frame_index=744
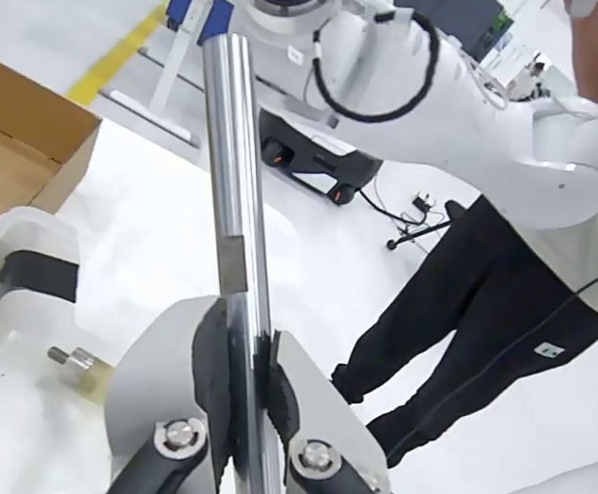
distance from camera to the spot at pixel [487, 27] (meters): 4.4
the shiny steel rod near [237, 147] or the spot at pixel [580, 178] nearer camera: shiny steel rod near [237, 147]
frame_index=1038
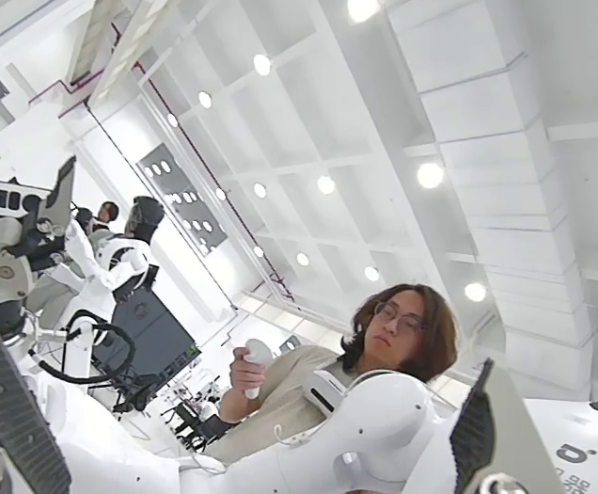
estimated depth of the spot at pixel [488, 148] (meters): 4.6
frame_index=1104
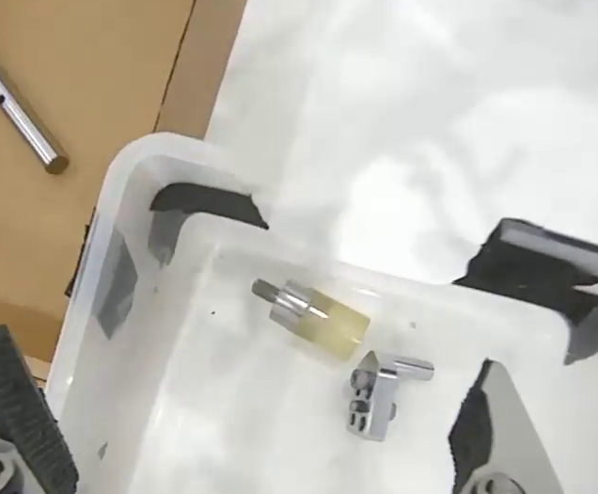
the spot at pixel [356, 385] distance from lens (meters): 0.2
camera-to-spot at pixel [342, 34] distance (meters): 0.3
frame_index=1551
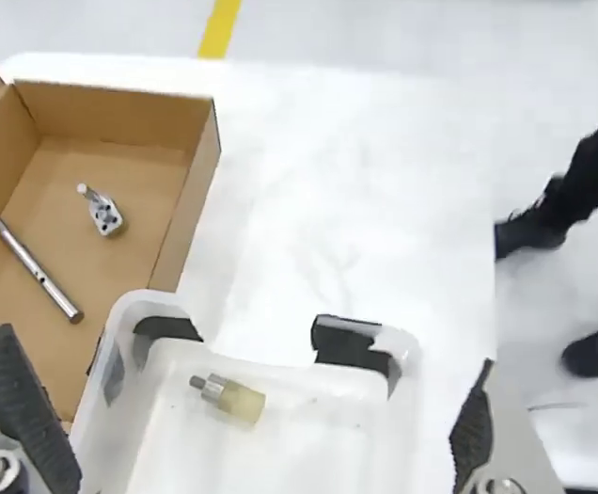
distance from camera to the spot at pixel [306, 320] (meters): 0.4
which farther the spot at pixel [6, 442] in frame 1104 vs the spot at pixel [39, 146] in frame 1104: spot at pixel [39, 146] in frame 1104
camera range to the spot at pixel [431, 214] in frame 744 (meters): 3.1
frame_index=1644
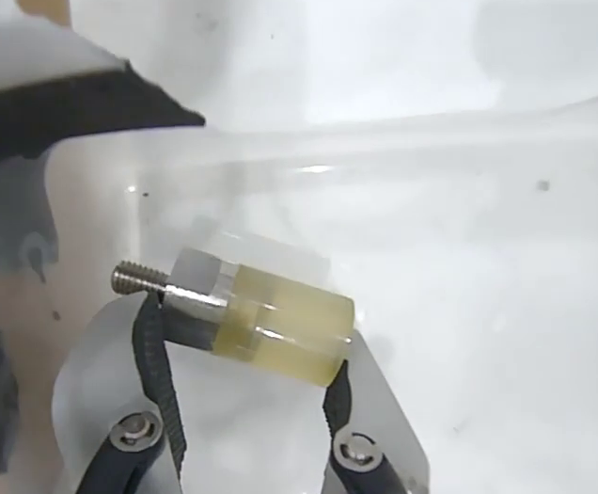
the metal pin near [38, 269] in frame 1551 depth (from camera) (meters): 0.4
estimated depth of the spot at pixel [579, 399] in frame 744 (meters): 2.7
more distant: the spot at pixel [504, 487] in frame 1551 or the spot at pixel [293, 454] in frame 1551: spot at pixel [293, 454] in frame 1551
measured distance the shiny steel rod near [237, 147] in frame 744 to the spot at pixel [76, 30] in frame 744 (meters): 2.7
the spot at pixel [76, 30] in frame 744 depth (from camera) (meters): 2.4
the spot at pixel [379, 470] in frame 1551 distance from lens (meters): 0.3
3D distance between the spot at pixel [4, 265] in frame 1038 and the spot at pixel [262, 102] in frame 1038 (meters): 6.4
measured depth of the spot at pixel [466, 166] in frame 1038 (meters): 4.8
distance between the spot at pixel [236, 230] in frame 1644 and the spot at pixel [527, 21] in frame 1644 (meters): 0.1
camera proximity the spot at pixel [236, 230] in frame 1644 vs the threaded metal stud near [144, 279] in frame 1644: threaded metal stud near [144, 279] in frame 1644
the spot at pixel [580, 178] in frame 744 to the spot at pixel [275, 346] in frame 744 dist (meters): 0.4
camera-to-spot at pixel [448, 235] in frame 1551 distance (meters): 0.4
